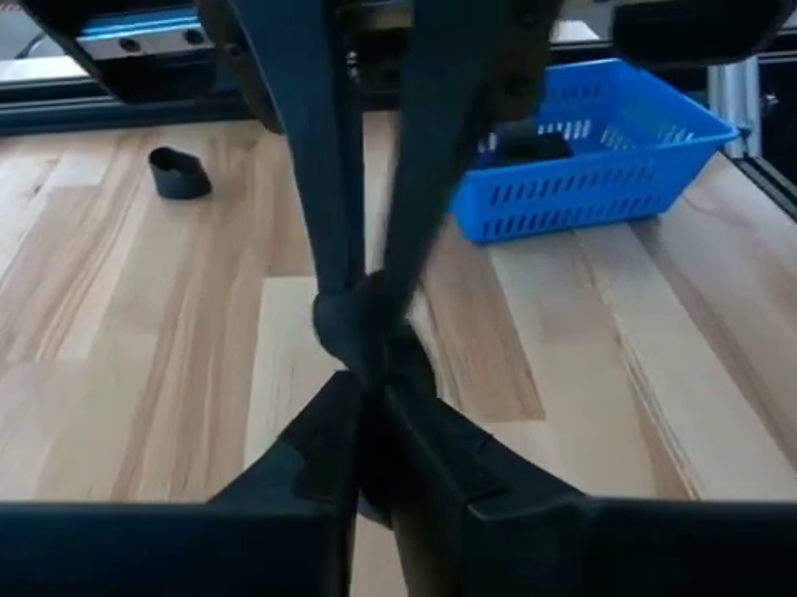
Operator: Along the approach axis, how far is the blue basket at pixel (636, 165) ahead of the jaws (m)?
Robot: 0.199 m.
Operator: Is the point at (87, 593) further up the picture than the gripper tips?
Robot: No.
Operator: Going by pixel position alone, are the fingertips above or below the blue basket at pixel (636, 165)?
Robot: The fingertips appear below the blue basket at pixel (636, 165) in the shot.
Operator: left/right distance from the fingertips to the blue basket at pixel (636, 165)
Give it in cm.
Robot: Roughly 15.7 cm right.
